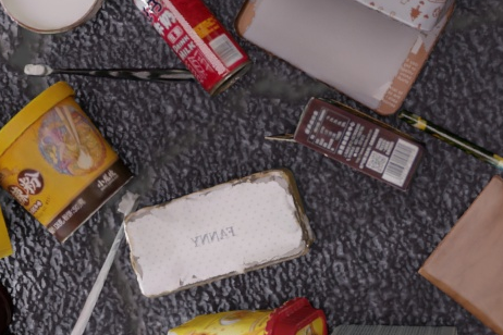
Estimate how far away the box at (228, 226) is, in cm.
93.9
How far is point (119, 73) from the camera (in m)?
0.989
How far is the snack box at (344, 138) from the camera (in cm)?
88.4
